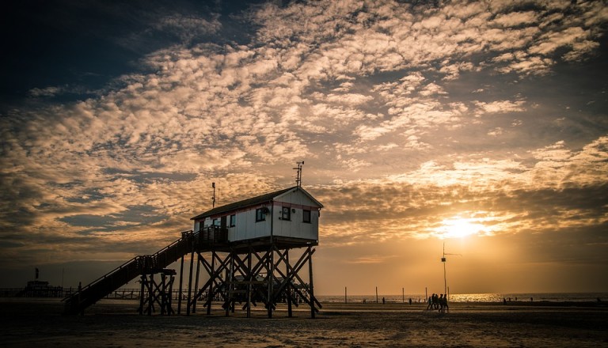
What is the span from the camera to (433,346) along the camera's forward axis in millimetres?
17266

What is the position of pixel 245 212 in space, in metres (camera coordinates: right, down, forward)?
(-4.91, 3.24, 38.97)

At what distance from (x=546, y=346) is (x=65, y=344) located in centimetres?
1757

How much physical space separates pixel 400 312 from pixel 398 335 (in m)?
29.6

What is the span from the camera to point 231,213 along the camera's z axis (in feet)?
134

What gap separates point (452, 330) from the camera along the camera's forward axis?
1003 inches

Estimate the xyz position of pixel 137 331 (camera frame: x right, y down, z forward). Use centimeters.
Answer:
(-774, 734, 2145)

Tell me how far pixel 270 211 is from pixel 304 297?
26.2 ft

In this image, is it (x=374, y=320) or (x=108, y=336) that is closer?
(x=108, y=336)

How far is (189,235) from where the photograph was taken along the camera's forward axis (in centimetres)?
4169

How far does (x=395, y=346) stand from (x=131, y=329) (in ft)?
43.1

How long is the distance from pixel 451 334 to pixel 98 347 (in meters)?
15.9

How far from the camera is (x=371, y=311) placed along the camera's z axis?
54406 millimetres

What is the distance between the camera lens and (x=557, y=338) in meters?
21.0

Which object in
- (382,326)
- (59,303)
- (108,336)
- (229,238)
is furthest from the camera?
(59,303)

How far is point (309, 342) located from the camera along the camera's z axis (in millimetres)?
17844

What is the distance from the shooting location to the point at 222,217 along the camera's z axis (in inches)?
1656

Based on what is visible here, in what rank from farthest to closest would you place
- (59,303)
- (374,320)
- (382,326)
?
(59,303) → (374,320) → (382,326)

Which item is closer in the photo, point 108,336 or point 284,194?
point 108,336

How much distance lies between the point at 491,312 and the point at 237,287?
34.5 meters

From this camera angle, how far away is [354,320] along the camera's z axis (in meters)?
33.0

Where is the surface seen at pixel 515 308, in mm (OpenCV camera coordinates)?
(29227, 18629, 63719)

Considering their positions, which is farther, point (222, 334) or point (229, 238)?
point (229, 238)
